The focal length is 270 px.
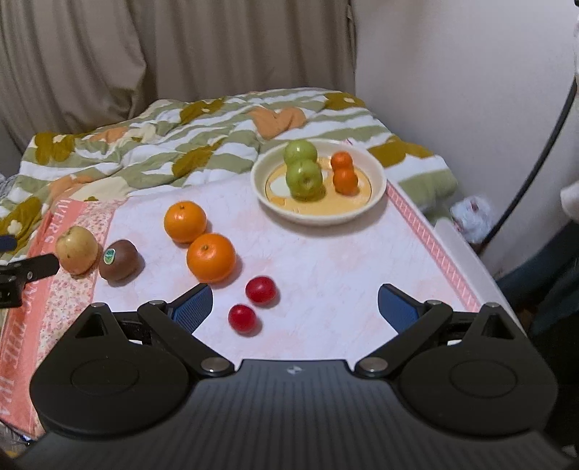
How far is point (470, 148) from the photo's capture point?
2.397 feet

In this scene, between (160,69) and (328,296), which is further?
(160,69)

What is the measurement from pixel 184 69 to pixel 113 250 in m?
1.320

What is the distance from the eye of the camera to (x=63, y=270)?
1.042ft

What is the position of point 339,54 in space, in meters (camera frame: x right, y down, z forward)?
(0.262, -0.948, 1.304)

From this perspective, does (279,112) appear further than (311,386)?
Yes

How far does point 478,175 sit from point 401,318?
858 millimetres

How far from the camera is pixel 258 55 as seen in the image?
50.10 inches

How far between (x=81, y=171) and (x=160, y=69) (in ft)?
2.349

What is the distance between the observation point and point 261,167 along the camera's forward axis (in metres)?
0.426

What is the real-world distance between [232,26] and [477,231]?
4.719ft

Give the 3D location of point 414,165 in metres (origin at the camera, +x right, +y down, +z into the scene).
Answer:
(0.301, -0.141, 0.618)

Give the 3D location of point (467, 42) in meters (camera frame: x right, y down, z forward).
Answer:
(0.539, -0.557, 0.565)

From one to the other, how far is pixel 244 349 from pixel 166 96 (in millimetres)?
1476

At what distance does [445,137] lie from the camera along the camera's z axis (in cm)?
84.1

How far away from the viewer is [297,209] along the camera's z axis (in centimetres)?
38.4

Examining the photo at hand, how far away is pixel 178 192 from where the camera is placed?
1.444 feet

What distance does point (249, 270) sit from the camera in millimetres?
322

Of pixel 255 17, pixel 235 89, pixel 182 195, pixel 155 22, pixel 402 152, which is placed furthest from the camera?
pixel 235 89

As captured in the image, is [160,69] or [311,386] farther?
[160,69]

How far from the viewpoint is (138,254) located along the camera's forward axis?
343 mm

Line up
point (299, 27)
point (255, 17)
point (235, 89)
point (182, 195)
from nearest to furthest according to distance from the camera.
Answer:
point (182, 195) → point (255, 17) → point (299, 27) → point (235, 89)

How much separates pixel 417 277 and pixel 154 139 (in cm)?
110.0
